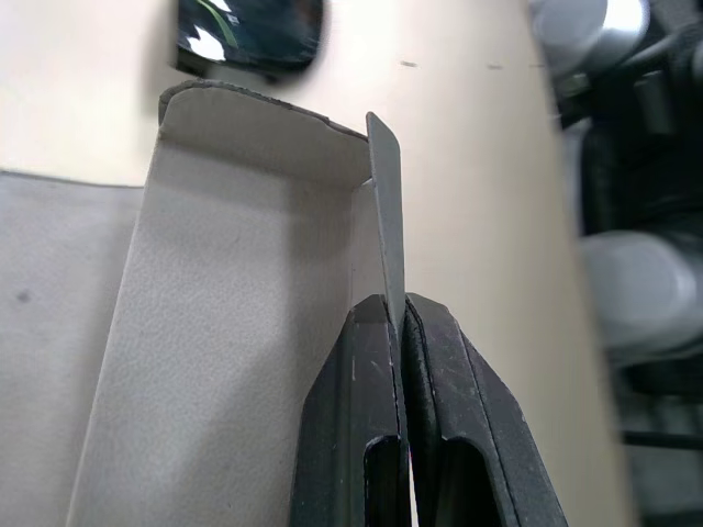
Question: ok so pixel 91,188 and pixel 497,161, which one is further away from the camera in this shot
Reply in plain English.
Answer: When pixel 91,188 and pixel 497,161 are compared by camera distance, the farther is pixel 497,161.

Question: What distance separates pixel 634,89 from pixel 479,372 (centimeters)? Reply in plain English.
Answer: The segment joining pixel 634,89 and pixel 479,372 has a length of 34.2 cm.

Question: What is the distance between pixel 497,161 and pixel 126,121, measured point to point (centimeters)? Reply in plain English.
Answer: The distance separating pixel 497,161 and pixel 126,121 is roughly 13.7 cm.

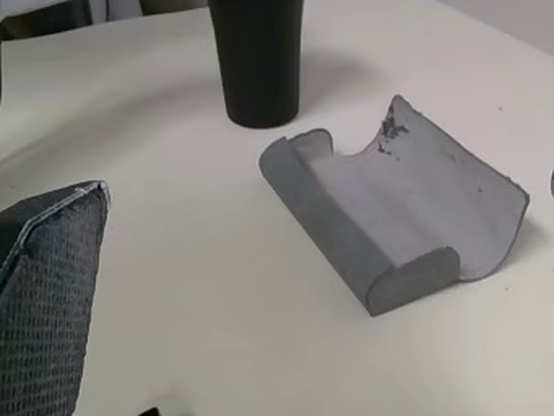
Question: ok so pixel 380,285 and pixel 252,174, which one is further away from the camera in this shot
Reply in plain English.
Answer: When pixel 380,285 and pixel 252,174 are compared by camera distance, the farther is pixel 252,174.

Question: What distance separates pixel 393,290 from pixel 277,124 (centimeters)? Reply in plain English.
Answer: The segment joining pixel 393,290 and pixel 277,124 has a length of 21.1 cm.

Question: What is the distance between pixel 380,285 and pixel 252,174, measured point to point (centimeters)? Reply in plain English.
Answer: The distance separating pixel 380,285 and pixel 252,174 is roughly 15.6 cm.

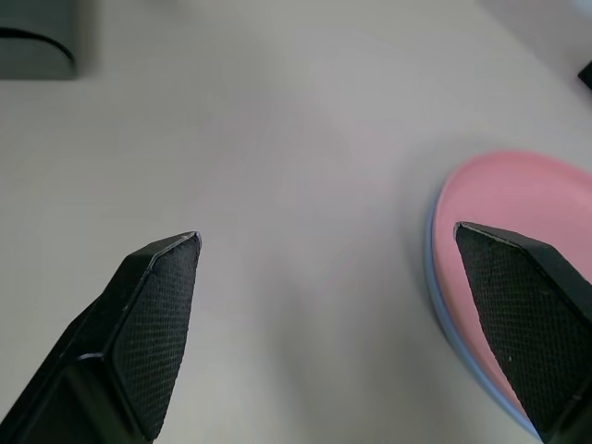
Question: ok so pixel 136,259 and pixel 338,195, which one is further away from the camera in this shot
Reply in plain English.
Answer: When pixel 136,259 and pixel 338,195 are compared by camera distance, the farther is pixel 338,195.

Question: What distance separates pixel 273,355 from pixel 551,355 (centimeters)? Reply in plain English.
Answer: The segment joining pixel 273,355 and pixel 551,355 has a length of 14.1 cm.

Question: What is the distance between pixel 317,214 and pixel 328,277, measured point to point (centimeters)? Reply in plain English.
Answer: The distance separating pixel 317,214 and pixel 328,277 is roughly 4.5 cm.

